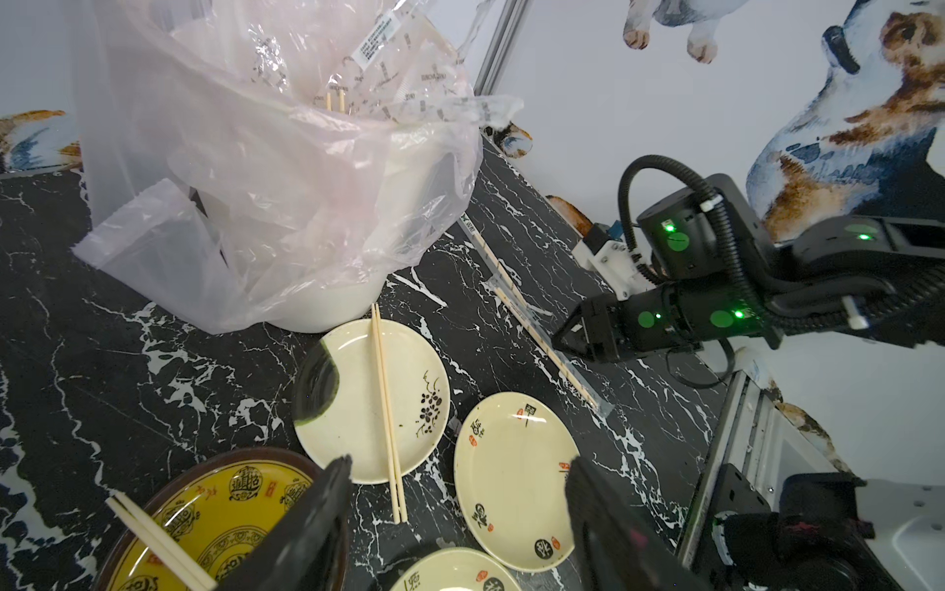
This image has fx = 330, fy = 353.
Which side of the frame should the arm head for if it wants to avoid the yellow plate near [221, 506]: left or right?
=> right
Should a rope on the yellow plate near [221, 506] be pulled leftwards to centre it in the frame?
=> no
